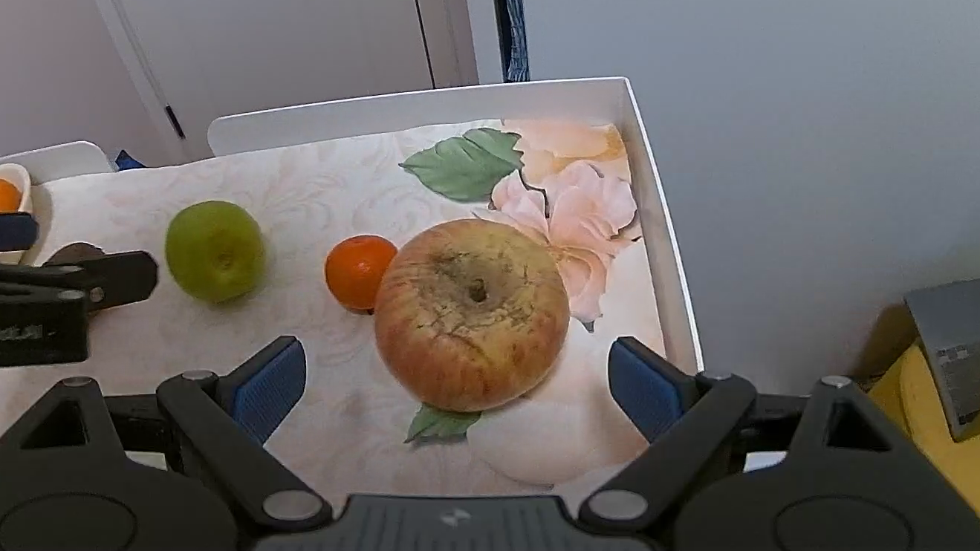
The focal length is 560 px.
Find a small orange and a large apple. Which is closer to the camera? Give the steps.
Small orange: pixel (361, 270), depth ≈ 24.2 cm
Large apple: pixel (472, 313), depth ≈ 18.0 cm
Depths: 18.0 < 24.2
Closer: large apple
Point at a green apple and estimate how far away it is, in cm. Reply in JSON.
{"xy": [214, 252], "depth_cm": 24.8}
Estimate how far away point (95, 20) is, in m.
1.14
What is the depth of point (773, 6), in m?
0.33
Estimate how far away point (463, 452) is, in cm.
20.0
